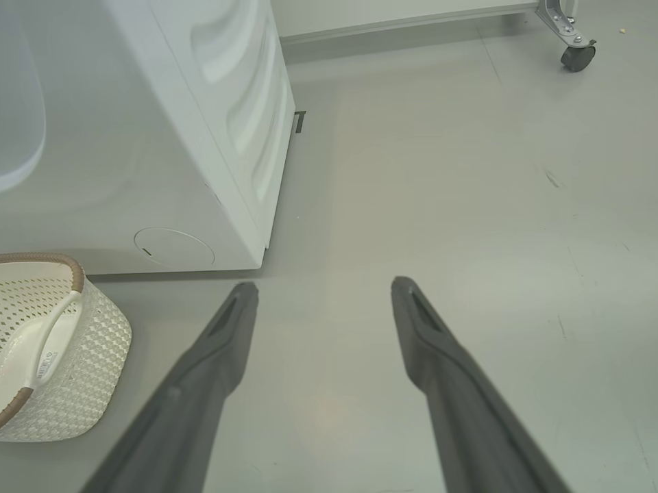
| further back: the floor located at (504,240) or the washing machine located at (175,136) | The floor |
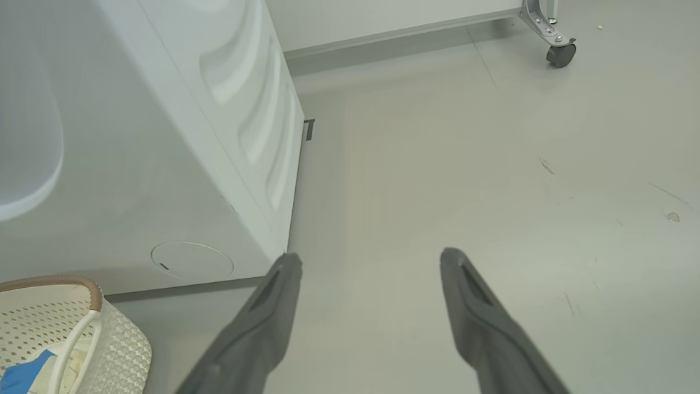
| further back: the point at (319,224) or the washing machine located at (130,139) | The point at (319,224) |
